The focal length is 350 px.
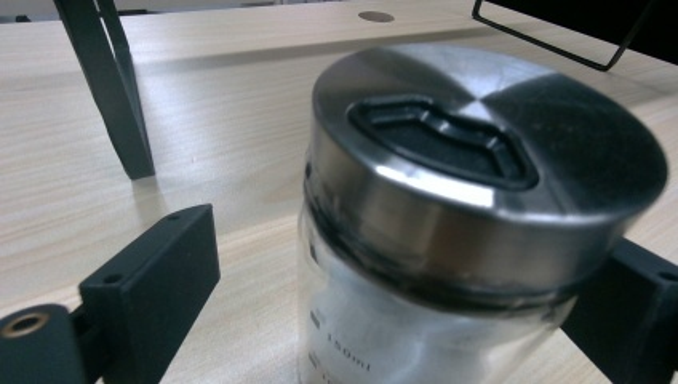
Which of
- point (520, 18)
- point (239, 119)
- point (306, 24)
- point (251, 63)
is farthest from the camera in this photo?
point (520, 18)

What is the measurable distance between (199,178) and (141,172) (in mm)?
30

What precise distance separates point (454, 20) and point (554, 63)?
15.5 cm

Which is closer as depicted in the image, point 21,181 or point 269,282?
point 269,282

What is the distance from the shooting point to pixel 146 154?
0.186 m

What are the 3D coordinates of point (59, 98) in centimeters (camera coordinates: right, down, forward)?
(-20.0, -6.7, 24.7)

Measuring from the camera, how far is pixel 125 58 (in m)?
0.302

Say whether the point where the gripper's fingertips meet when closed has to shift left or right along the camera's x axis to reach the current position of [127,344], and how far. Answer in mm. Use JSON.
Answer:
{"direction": "left", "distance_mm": 45}

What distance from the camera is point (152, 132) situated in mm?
226

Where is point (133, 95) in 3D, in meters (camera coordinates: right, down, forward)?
(-0.152, -0.072, 0.256)

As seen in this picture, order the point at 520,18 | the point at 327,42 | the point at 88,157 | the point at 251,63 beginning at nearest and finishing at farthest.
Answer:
the point at 88,157
the point at 251,63
the point at 327,42
the point at 520,18

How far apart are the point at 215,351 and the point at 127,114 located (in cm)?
11.8

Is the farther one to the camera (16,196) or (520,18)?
(520,18)

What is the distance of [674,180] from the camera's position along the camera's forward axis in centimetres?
23.4

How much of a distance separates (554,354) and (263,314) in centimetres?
11.8

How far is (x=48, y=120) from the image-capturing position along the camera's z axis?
227 mm

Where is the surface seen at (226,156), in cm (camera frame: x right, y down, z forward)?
(-6.9, -2.2, 21.4)

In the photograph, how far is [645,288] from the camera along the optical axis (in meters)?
0.064

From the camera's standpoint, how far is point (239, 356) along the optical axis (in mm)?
129

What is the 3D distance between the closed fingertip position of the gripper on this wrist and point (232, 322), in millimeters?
72

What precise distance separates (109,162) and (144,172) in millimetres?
28

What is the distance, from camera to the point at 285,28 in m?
0.395

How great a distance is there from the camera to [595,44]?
456 mm

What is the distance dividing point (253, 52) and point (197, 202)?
20.8 centimetres

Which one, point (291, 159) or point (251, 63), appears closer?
point (291, 159)

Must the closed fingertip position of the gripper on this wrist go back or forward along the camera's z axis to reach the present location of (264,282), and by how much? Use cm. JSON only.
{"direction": "forward", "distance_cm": 3.9}

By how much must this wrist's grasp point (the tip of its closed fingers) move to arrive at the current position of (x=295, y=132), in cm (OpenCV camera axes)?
(-4.0, -4.9, 12.6)
